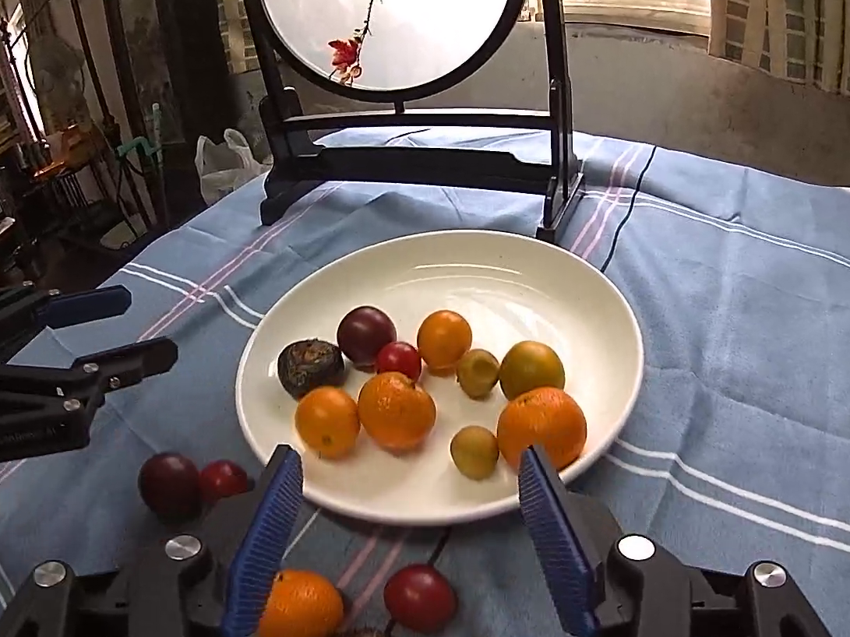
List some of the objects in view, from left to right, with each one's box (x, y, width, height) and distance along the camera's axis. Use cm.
1. red cherry tomato: [138, 452, 64, 71], 24.2 cm
2. white plastic bag: [196, 128, 75, 78], 127.4 cm
3. red cherry tomato: [199, 459, 52, 45], 24.9 cm
4. white oval plate: [235, 231, 409, 295], 35.8 cm
5. dark brown water chestnut: [277, 339, 70, 61], 29.7 cm
6. orange fruit: [294, 386, 66, 73], 25.2 cm
7. orange fruit: [357, 372, 79, 80], 24.6 cm
8. red cherry tomato: [376, 341, 46, 41], 29.0 cm
9. red cherry tomato: [383, 564, 74, 69], 18.3 cm
10. orange fruit: [417, 310, 56, 62], 29.6 cm
11. orange fruit: [496, 387, 91, 83], 21.9 cm

